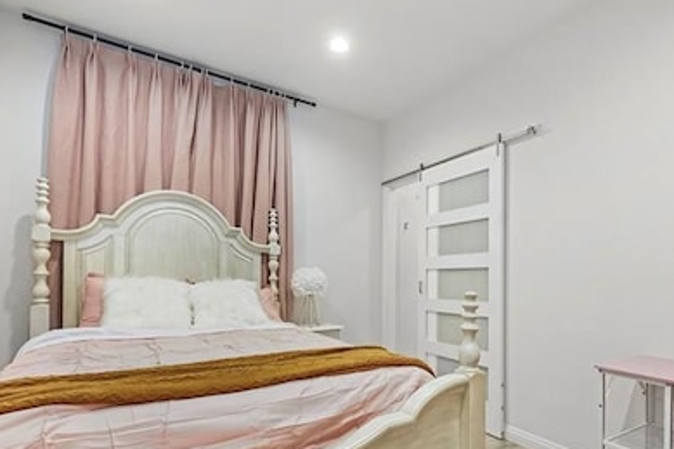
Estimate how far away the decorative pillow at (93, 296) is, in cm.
248.8
